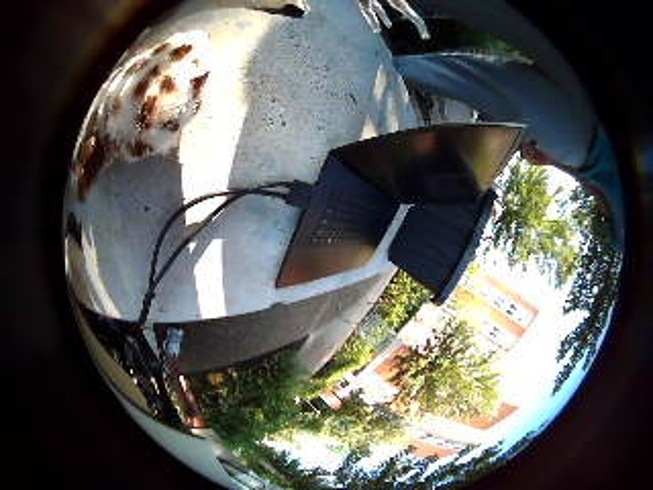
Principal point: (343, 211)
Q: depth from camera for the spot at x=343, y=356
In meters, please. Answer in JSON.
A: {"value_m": 4.049}
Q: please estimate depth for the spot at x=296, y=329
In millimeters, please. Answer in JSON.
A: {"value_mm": 1518}
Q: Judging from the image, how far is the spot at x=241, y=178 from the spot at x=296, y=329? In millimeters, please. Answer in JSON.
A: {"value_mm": 1901}
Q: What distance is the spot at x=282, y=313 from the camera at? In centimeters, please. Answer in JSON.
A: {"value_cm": 118.5}
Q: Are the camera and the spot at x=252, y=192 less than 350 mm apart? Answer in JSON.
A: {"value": true}
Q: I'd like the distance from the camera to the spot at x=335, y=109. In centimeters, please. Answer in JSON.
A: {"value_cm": 18.1}
